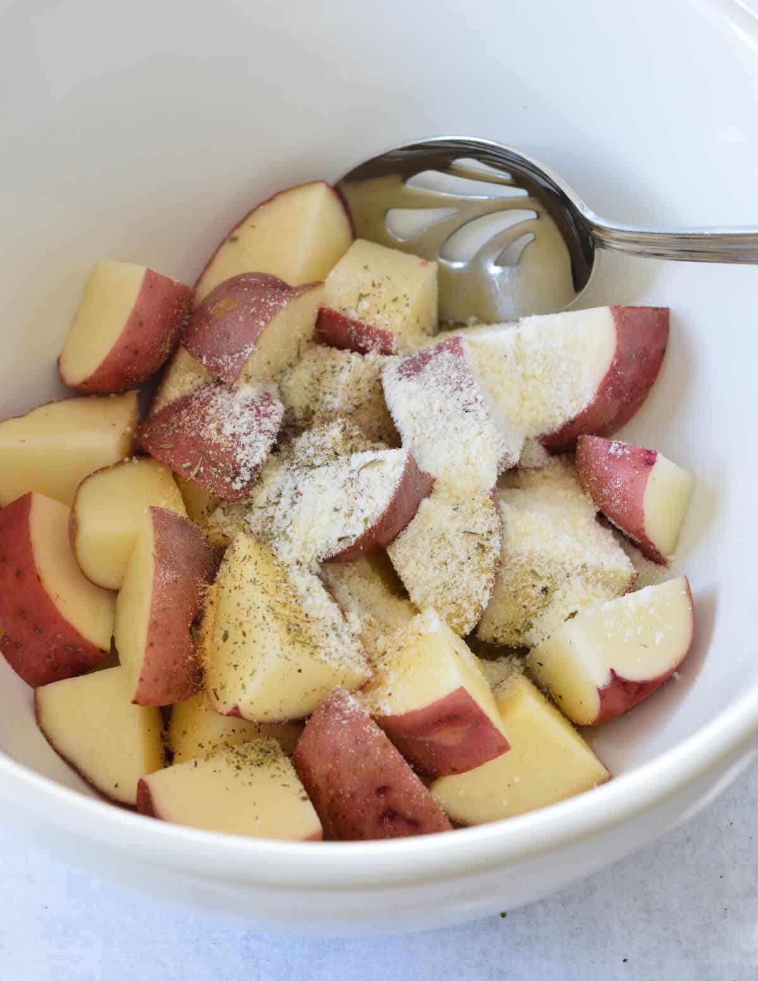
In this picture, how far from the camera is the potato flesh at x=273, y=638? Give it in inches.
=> 10.9
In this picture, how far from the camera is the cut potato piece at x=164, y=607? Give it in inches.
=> 11.2
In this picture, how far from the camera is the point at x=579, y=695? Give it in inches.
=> 11.3
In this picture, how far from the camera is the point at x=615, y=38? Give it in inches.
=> 12.5
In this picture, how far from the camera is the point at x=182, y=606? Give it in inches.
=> 11.4
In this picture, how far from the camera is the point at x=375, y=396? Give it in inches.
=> 13.0
